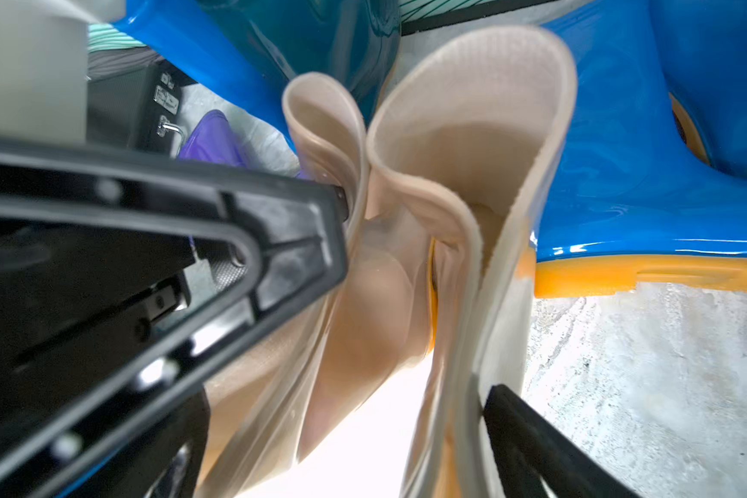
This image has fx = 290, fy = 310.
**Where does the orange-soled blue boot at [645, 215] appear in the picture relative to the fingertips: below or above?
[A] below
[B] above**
[B] above

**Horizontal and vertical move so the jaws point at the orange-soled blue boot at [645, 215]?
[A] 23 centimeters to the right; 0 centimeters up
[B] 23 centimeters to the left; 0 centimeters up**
[A] 23 centimeters to the right; 0 centimeters up

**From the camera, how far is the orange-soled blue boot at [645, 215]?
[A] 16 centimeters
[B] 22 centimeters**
[B] 22 centimeters

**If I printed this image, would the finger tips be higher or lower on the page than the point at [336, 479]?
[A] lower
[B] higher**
[B] higher

